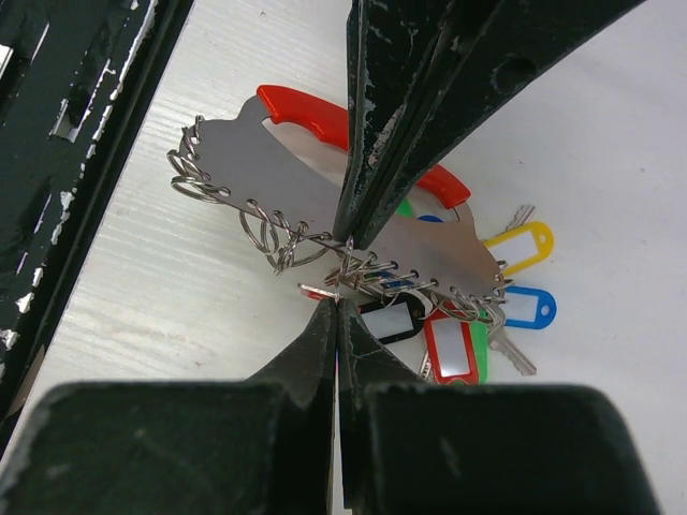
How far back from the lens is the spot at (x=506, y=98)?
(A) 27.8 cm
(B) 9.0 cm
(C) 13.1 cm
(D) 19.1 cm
B
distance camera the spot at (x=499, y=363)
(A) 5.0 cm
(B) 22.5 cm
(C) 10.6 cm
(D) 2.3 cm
B
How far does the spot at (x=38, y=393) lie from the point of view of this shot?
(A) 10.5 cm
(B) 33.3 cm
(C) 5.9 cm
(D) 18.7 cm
D
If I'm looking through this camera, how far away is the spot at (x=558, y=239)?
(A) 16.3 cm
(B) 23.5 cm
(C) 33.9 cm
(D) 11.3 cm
B
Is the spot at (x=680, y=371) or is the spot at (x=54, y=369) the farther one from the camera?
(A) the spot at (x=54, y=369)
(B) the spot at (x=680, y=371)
B
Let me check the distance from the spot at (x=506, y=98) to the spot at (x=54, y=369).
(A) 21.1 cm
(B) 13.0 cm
A
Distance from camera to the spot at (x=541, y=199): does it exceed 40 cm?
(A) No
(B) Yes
A
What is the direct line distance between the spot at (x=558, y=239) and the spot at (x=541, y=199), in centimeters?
2.5 cm
